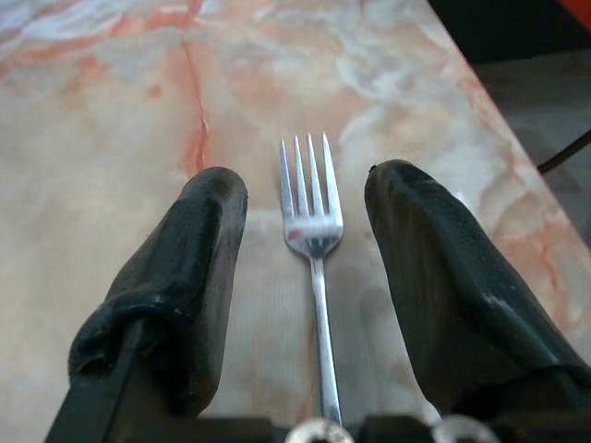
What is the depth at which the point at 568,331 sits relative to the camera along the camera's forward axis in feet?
0.340

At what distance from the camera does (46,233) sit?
15.5 cm

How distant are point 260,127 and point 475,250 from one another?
0.445 feet

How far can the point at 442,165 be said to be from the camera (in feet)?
0.489

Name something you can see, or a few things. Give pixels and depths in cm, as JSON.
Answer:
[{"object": "fork", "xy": [313, 232], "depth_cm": 13.5}]

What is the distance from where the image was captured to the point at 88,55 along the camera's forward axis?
0.257 meters

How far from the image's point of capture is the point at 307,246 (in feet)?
0.433

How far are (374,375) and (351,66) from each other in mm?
160

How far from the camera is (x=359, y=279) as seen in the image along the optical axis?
0.401ft

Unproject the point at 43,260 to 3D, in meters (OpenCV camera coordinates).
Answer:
(-0.098, 0.017, 0.146)

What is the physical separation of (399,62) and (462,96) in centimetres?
4.2

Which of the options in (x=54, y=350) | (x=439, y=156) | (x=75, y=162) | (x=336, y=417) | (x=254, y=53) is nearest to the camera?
(x=336, y=417)

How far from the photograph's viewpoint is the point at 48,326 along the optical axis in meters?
0.128

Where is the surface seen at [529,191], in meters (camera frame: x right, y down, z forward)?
(0.089, -0.010, 0.136)

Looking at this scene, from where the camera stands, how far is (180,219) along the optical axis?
0.068 m

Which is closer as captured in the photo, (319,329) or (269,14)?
(319,329)

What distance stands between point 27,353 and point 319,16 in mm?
239

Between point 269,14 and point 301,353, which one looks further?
point 269,14
